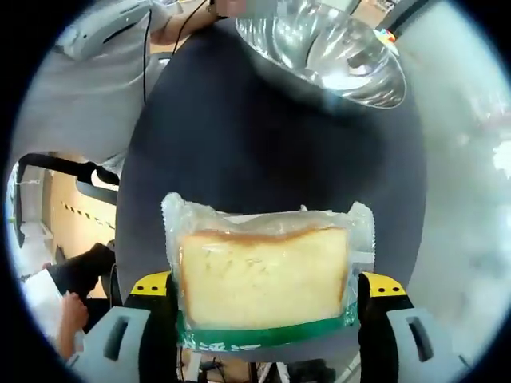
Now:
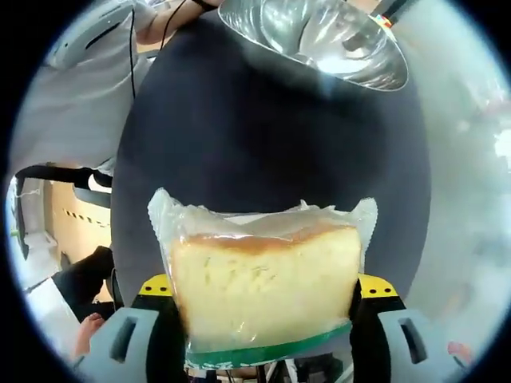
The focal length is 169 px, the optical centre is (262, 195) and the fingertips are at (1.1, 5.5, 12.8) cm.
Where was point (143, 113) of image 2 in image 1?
[155, 114]
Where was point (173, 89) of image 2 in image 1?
[185, 93]
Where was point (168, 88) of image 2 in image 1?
[181, 92]
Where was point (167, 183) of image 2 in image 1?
[176, 183]
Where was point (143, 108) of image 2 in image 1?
[155, 108]
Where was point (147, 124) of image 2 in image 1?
[158, 124]
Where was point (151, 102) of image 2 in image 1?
[163, 103]
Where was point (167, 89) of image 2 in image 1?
[179, 92]
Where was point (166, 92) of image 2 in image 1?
[178, 95]
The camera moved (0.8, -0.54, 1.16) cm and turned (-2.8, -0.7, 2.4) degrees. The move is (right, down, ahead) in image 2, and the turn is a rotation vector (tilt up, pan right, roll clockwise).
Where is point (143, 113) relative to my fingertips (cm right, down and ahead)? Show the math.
Match in image 1: (155, 114)
Lens distortion: too large to triangulate
Estimated depth: about 17.6 cm
Right of the camera: about -17.0 cm
Down from the camera: about -11.7 cm
From the fingertips = (right, down, depth) - fingertips = (-17.0, -11.7, 17.6) - (1.1, 5.5, 12.8) = (-18.1, -17.2, 4.8) cm
Is that point where the fingertips would close? no
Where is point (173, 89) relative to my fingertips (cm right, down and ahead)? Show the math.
Match in image 1: (185, 93)
Lens distortion: too large to triangulate
Estimated depth: about 18.0 cm
Right of the camera: about -12.5 cm
Down from the camera: about -15.0 cm
From the fingertips = (right, down, depth) - fingertips = (-12.5, -15.0, 18.0) - (1.1, 5.5, 12.8) = (-13.6, -20.5, 5.2) cm
Is that point where the fingertips would close? no
